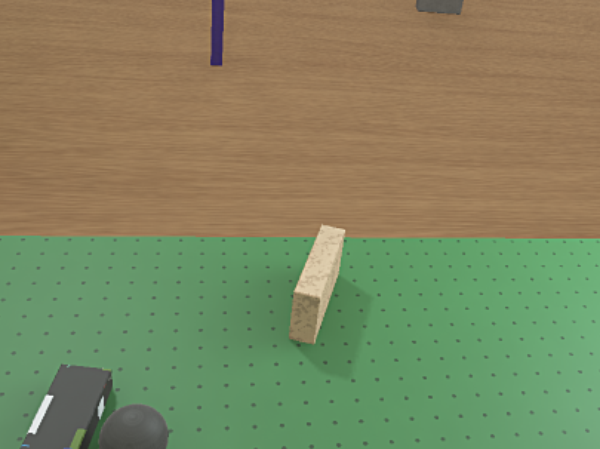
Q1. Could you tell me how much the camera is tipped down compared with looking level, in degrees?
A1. 37°

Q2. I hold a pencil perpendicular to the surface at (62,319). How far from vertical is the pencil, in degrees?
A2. 0°

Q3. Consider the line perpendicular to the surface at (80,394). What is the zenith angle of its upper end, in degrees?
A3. 0°

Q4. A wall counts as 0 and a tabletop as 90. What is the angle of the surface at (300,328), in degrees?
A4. 0°

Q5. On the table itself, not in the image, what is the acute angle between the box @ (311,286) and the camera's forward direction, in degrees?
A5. 11°

